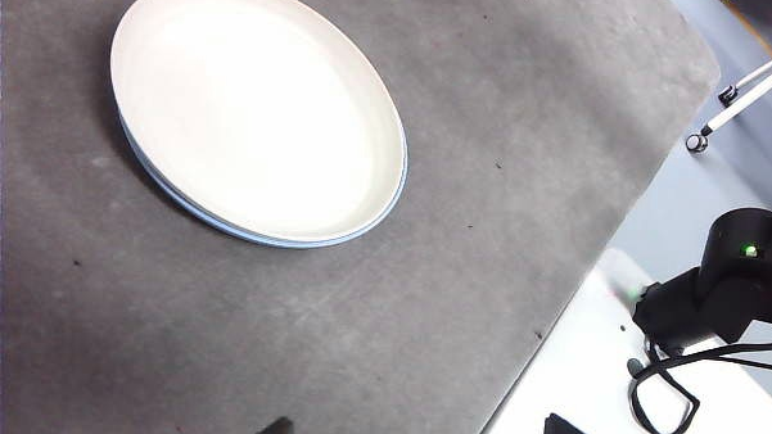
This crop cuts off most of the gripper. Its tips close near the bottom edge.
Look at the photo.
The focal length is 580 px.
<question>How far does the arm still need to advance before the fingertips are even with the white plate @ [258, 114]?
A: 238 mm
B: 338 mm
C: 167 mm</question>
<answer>B: 338 mm</answer>
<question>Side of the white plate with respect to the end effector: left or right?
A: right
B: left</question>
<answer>B: left</answer>
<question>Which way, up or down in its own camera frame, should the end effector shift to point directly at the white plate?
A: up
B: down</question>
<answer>A: up</answer>
